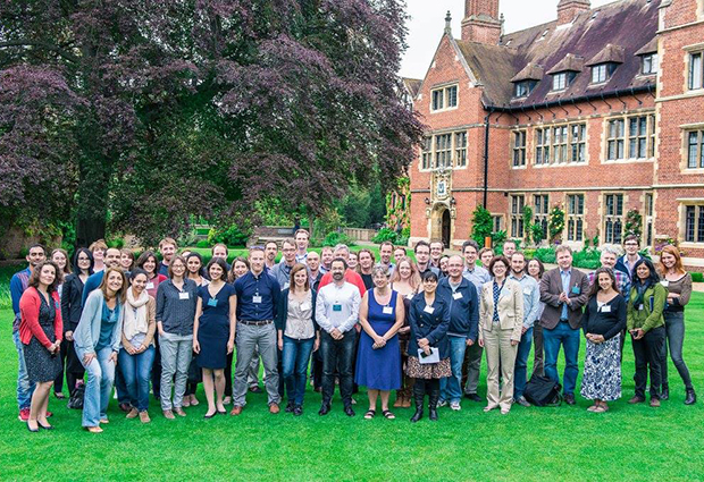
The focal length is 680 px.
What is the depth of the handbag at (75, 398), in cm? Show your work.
Edges: (80, 383), (76, 409)
Actual size ≈ 27.6 cm
Size in pixels = √((80 - 76)² + (409 - 383)²) = 26 px
Depth = focal length · actual size / size in pixels = 680 · 27.6 / 26 = 721.8 cm
